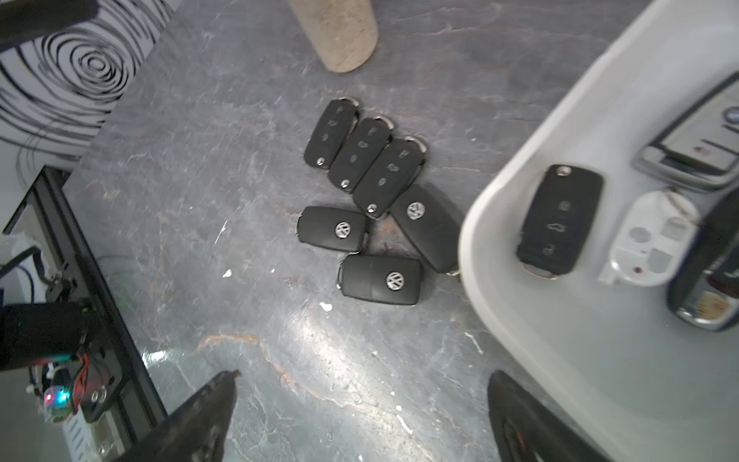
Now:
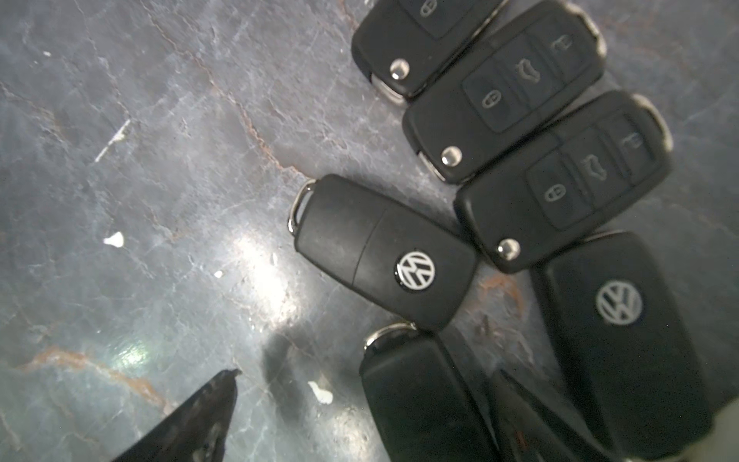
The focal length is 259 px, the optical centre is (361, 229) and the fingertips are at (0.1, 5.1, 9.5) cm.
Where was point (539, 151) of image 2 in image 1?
[374, 169]
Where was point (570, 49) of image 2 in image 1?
[376, 131]
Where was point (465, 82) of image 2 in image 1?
[343, 156]
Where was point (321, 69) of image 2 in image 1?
[298, 171]
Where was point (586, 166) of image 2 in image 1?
[389, 168]
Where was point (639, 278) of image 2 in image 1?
[420, 199]
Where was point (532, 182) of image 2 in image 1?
[373, 181]
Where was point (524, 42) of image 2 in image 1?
[359, 135]
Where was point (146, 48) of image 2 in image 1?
[229, 190]
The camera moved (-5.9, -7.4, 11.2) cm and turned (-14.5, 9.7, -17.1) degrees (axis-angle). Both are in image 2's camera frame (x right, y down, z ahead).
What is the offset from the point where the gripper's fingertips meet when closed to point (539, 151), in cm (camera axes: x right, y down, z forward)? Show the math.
In image 1: (374, 169)
Lens distortion: small
Corrected for the turn = (374, 169) rotated by (14.5, -9.7, 17.1) degrees = (359, 95)
Shift in x = 359 − 539 = -180 px
Pixels from centre = 359 − 361 = -2 px
Depth = (focal length × move right − pixels from centre × move ahead) ÷ shift = (259 × (-5.9) − (-2) × 11.2) ÷ (-180) = (-1528.1 − (-22.4)) ÷ (-180) = -1505.7 ÷ (-180) = 8.4 cm
Right of the camera = (x − centre x) × depth ÷ focal length = (539 − 361) × 8.4 ÷ 259 = 5.8 cm
Down from the camera = (y − centre y) × depth ÷ focal length = (151 − 229) × 8.4 ÷ 259 = -2.5 cm
Offset = (right, down, depth) − fingertips = (5.8, -2.5, 8.4) − (0.1, 5.1, 9.5) = (5.7, -7.6, -1.1) cm
Between the fingers? no
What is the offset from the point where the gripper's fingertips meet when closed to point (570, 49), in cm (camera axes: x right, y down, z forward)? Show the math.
In image 1: (376, 131)
Lens distortion: small
Corrected for the turn = (376, 131) rotated by (14.5, -9.7, 17.1) degrees = (374, 52)
Shift in x = 374 − 570 = -196 px
Pixels from centre = 374 − 361 = 13 px
Depth = (focal length × move right − pixels from centre × move ahead) ÷ shift = (259 × (-5.9) − 13 × 11.2) ÷ (-196) = (-1528.1 − 145.6) ÷ (-196) = -1673.7 ÷ (-196) = 8.5 cm
Right of the camera ≈ 6.9 cm
Down from the camera ≈ -5.6 cm
Offset = (right, down, depth) − fingertips = (6.9, -5.6, 8.5) − (0.1, 5.1, 9.5) = (6.8, -10.7, -1.0) cm
Between the fingers? no
